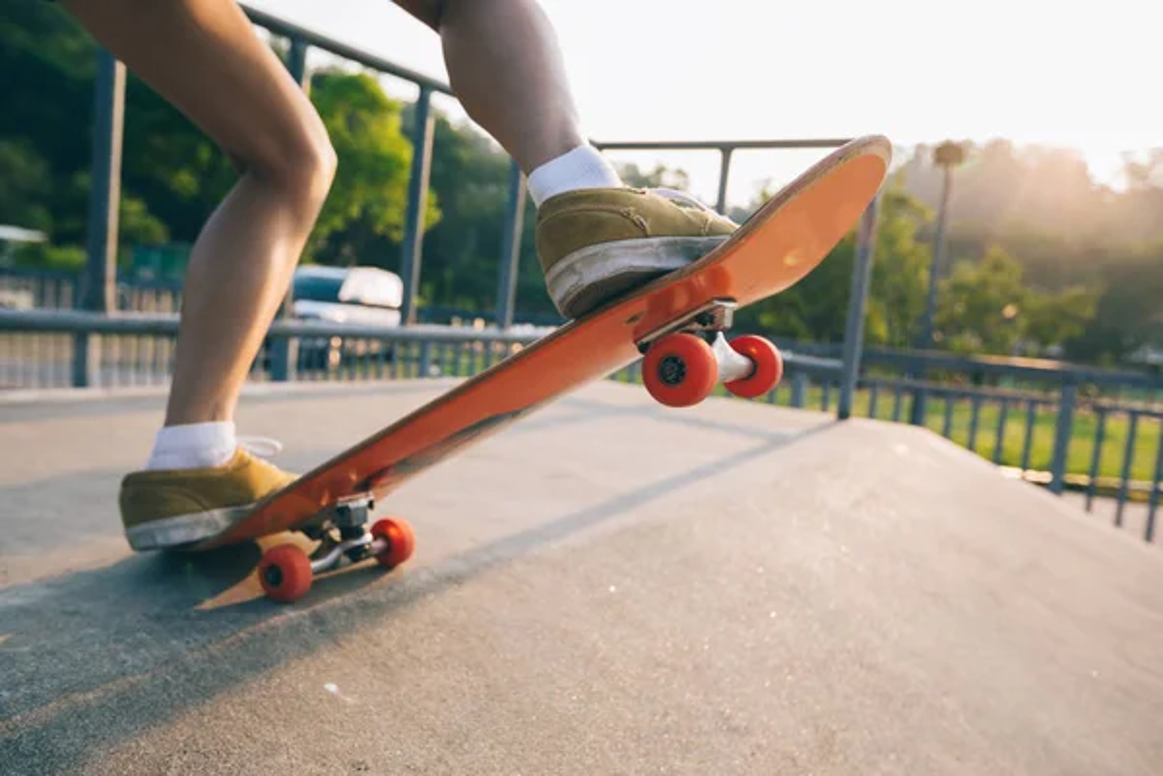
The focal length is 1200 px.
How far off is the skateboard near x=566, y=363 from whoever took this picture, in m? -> Looks like 1.192 m.
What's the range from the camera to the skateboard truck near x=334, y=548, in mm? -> Roughly 1310 mm from the viewpoint.
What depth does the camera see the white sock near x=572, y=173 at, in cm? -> I'd estimate 116.0 cm.
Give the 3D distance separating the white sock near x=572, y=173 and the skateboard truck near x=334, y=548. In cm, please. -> roughly 48.5 cm
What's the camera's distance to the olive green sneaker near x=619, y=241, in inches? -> 44.5 in, roughly.
